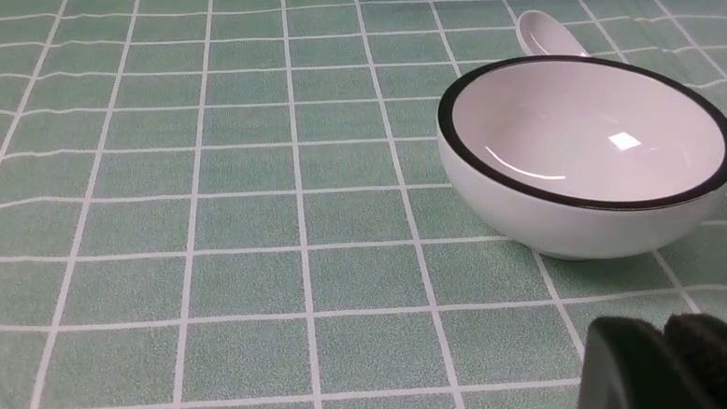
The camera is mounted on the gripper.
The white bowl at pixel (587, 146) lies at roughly 36 cm from the camera.
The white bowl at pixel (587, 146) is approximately 11 cm in width.
